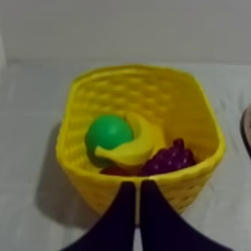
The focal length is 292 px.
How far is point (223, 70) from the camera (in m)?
0.664
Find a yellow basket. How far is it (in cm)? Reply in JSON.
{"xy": [104, 92], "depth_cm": 46.1}
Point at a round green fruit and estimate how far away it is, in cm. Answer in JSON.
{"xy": [107, 133], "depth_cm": 39.9}
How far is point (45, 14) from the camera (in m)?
0.636
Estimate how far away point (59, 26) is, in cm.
65.3
